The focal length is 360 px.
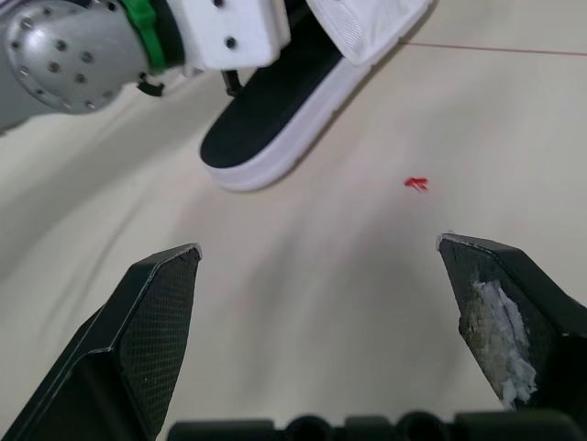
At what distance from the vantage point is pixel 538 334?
63 millimetres

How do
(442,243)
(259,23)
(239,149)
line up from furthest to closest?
(239,149) → (259,23) → (442,243)

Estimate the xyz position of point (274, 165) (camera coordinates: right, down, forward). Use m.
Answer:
(-0.013, -0.036, 0.224)

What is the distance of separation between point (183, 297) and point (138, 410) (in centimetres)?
3.1

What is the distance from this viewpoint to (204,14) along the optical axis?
0.181 m

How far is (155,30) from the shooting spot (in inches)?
7.69

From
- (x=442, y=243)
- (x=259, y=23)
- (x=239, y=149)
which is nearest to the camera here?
(x=442, y=243)

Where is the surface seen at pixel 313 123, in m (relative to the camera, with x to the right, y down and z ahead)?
(0.011, -0.064, 0.229)

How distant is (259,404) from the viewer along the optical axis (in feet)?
0.530

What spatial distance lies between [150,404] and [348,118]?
0.211 metres

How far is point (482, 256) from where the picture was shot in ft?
0.261

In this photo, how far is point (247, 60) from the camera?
18.8cm

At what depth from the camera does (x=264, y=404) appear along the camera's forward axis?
16.1 cm

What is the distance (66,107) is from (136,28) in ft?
0.192

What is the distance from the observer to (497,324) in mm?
74

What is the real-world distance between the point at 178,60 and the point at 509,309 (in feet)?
0.695

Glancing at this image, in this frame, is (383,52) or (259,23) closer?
(259,23)

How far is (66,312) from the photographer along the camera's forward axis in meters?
0.241

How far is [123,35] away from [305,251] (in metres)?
0.152

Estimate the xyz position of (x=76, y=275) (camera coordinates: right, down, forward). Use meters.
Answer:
(-0.161, 0.038, 0.260)

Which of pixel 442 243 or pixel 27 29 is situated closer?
pixel 442 243

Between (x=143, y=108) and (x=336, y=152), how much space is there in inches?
9.83

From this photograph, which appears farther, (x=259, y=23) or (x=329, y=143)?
(x=329, y=143)
